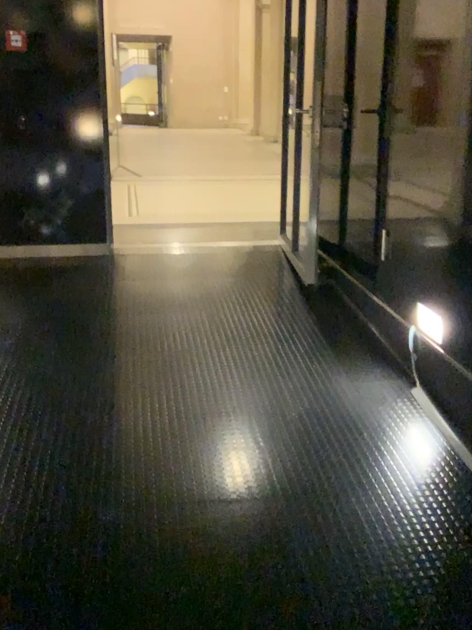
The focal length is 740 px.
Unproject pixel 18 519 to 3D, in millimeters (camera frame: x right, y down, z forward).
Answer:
(-706, 662, 2454)

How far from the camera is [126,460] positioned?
279 cm

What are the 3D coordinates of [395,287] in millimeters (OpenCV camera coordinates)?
(827, -143, 3820)

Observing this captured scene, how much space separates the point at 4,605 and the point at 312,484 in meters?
1.09

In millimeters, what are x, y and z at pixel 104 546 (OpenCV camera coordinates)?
(-403, 712, 2325)

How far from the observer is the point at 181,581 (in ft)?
7.17

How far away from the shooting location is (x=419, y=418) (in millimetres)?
3111

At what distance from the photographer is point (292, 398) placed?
10.8 ft

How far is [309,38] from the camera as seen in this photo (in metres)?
4.07

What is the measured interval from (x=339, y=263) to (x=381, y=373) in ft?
3.12

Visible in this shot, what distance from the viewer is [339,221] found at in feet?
14.1

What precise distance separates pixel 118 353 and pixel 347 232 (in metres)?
1.52

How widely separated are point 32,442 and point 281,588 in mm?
1203

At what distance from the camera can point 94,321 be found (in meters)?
4.15

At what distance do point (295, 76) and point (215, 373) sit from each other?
1818 mm

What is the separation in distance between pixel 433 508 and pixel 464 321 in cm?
99

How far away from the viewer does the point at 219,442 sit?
2.91 m

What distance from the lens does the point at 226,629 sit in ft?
6.62
